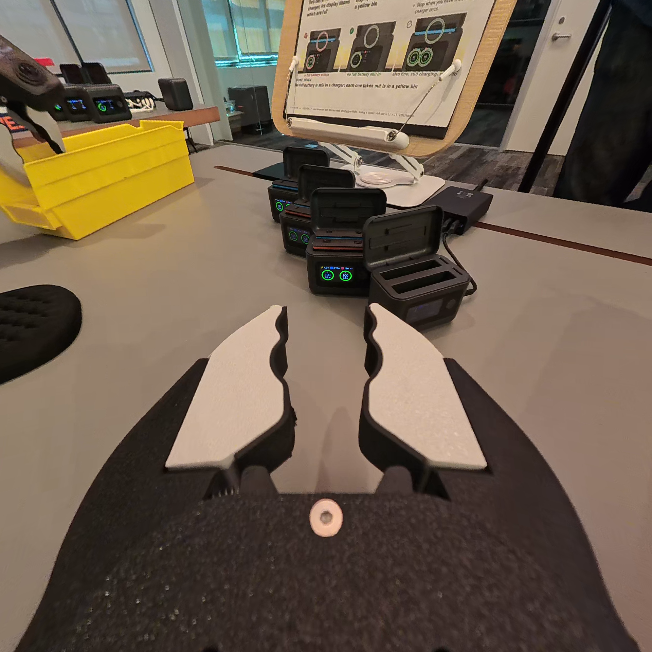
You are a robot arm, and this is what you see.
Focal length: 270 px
camera depth of pixel (x=201, y=141):
152 inches.
sensor-to-pixel (x=406, y=79) distance:
13 inches.
lens-to-pixel (x=2, y=55) distance:
11 inches.
pixel (x=533, y=485) distance from lens:
2 inches.
distance camera to pixel (x=477, y=114):
171 inches.
pixel (x=533, y=485) / pixel (x=406, y=79) distance:
18 inches.
3D dist pixel (x=477, y=114) to pixel (x=178, y=462):
236 inches.
